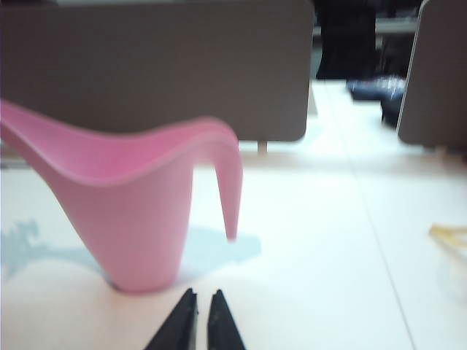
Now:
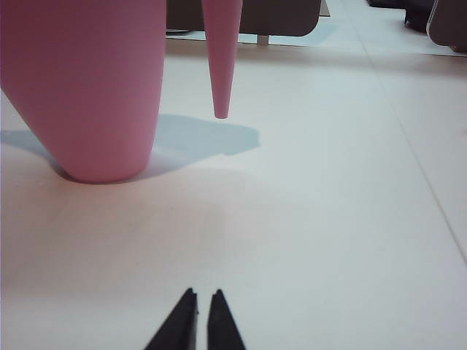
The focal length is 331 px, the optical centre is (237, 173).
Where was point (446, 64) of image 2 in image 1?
[415, 164]
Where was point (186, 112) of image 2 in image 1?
[203, 222]
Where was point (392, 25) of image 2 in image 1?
[371, 123]
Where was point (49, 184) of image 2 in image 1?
[105, 295]
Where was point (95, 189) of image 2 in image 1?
[139, 299]
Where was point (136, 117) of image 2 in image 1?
[172, 251]
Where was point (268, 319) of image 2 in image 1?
out of view
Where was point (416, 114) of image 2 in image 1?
[386, 216]
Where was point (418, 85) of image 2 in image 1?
[390, 186]
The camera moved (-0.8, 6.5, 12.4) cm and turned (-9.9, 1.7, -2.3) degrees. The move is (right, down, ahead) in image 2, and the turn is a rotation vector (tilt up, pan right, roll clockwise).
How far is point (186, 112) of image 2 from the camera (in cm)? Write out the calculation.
Match in image 1: (203, 222)
Lens distortion: small
With the camera's turn undone = (203, 222) rotated by (9.9, -1.7, 2.3) degrees = (193, 163)
Parallax in y = 163 - 112 = 51 px
Pixels from centre = 163 - 173 = -10 px
Depth = (focal length × move down - pixels from centre × move ahead) / parallax = (331 × 6.5 - (-10) × 12.4) / 51 = (2151.5 - (-124)) / 51 = 2275.5 / 51 = 44.6 cm
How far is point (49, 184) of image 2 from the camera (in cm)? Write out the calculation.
Match in image 1: (105, 295)
Lens distortion: small
With the camera's turn undone = (105, 295) rotated by (9.9, -1.7, 2.3) degrees = (96, 229)
Parallax in x = 96 - 49 = 47 px
Pixels from centre = 96 - 237 = -141 px
Depth = (focal length × move right - pixels from centre × move ahead) / parallax = (331 × (-0.8) - (-141) × 12.4) / 47 = (-264.8 - (-1748.4)) / 47 = 1483.6 / 47 = 31.6 cm
